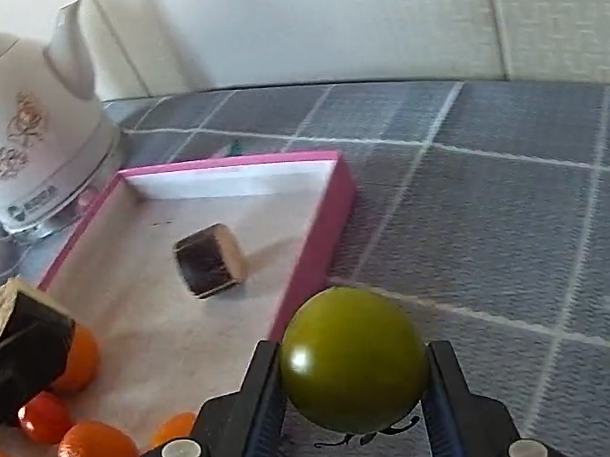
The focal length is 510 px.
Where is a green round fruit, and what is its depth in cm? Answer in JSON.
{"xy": [352, 352], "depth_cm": 9.9}
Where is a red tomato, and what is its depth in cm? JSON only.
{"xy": [42, 416], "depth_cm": 21.9}
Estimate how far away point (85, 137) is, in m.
0.389
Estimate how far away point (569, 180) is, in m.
0.253
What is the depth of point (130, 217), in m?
0.356
